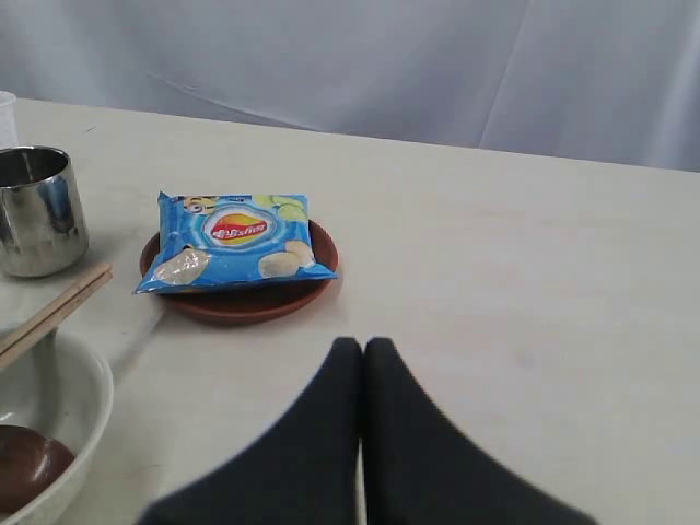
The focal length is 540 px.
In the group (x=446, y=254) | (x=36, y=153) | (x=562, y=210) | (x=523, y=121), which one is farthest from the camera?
(x=523, y=121)

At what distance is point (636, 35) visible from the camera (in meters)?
0.767

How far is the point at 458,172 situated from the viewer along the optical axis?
2.041 feet

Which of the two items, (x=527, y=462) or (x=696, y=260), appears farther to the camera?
(x=696, y=260)

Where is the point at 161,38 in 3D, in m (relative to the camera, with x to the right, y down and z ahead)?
(-0.312, -0.335, 0.902)

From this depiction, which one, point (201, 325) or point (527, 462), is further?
point (201, 325)

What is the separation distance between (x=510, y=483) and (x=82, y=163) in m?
0.597

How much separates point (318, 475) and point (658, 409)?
0.354 m

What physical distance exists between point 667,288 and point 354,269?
0.866ft

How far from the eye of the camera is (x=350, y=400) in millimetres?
88

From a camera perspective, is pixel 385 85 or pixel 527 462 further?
pixel 385 85

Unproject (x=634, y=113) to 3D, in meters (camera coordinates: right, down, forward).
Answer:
(0.434, -0.194, 0.826)

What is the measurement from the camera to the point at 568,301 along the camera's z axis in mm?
433

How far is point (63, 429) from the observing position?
28.9 centimetres

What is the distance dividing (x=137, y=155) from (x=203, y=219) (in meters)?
0.235

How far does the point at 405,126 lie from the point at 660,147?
399mm

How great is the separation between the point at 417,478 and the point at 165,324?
0.341 metres

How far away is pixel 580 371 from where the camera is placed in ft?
1.209

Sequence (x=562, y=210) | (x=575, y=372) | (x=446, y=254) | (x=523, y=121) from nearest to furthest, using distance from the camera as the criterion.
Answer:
(x=575, y=372) < (x=446, y=254) < (x=562, y=210) < (x=523, y=121)

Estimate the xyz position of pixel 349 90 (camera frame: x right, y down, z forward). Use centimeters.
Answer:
(0.0, -25.8, 92.6)

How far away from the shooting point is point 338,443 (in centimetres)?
7.3

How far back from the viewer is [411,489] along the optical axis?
61mm

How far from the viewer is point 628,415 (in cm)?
34.0
